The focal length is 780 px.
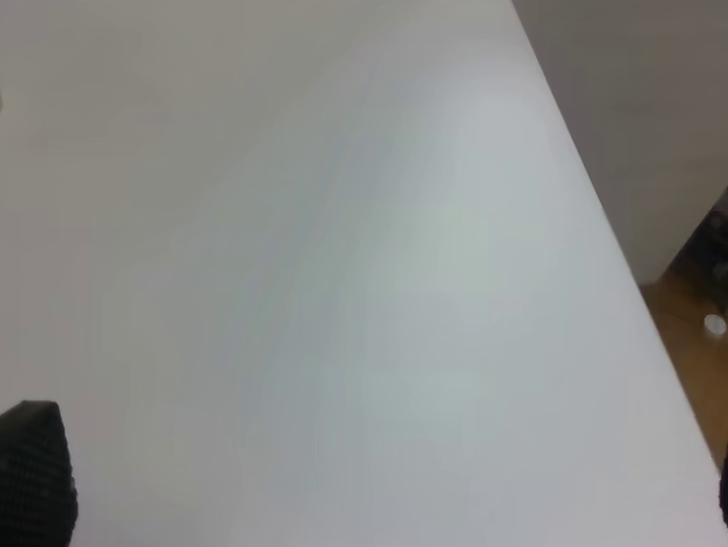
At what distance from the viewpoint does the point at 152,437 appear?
1.011 feet

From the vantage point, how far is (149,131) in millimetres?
425

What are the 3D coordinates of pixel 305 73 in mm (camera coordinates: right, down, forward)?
(-34, -117, 459)

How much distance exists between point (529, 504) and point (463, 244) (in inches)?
5.17

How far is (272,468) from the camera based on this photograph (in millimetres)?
301

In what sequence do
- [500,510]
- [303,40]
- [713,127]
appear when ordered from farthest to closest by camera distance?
[713,127] > [303,40] > [500,510]

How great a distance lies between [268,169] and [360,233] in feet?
0.215

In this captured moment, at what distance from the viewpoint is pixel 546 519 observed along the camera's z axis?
29.2cm

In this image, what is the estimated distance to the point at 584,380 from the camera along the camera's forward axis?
0.331 m

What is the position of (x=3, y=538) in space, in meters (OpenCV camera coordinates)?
(-0.046, 0.034, 0.101)

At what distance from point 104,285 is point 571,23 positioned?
551 millimetres

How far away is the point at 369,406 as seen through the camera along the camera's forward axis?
320 millimetres

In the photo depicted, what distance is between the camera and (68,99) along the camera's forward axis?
0.440m

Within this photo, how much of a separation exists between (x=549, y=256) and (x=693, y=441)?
0.105 meters

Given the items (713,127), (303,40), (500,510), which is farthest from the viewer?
(713,127)

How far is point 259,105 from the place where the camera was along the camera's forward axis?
440 millimetres

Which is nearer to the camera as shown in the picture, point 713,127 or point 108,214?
point 108,214

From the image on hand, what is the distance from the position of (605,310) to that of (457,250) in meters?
0.073

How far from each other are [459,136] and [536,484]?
20.0 cm

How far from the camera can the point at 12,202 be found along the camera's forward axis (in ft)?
1.276

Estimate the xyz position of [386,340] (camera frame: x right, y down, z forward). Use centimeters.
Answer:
(1.0, 2.9, 34.2)

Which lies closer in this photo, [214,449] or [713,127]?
[214,449]
